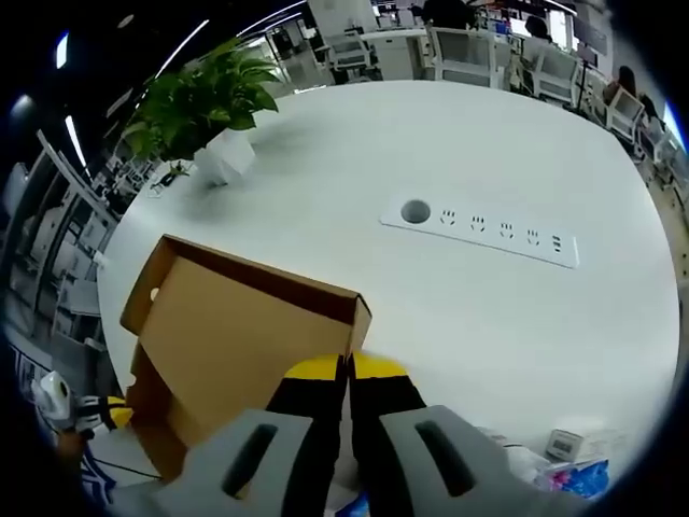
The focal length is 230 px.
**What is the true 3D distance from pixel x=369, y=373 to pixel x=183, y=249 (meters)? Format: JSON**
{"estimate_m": 0.274}

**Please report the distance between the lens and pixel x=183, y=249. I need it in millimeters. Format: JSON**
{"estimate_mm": 240}

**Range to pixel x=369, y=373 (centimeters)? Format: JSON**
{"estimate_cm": 8.8}

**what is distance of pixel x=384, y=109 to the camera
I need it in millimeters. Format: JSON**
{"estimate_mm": 487}

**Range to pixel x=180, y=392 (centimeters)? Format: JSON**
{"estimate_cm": 15.5}

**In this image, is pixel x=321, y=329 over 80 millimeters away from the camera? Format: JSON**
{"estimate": true}

